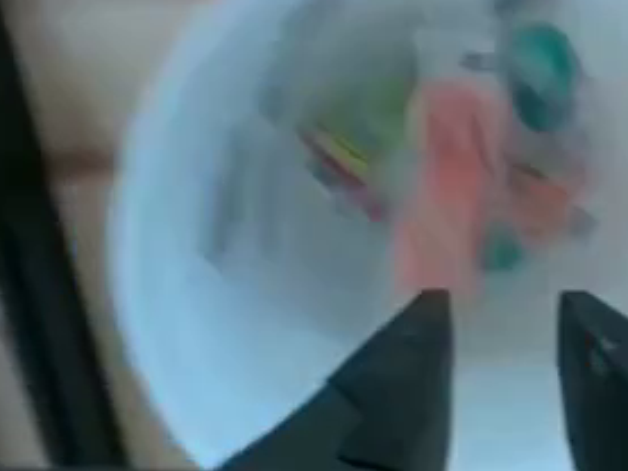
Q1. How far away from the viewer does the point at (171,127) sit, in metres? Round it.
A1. 0.15

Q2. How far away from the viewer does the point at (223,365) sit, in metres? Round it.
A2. 0.18

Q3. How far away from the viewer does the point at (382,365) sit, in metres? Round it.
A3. 0.08

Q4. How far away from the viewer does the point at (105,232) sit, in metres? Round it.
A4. 0.28

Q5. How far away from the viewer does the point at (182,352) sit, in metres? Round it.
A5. 0.17

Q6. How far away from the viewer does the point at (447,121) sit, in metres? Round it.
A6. 0.22

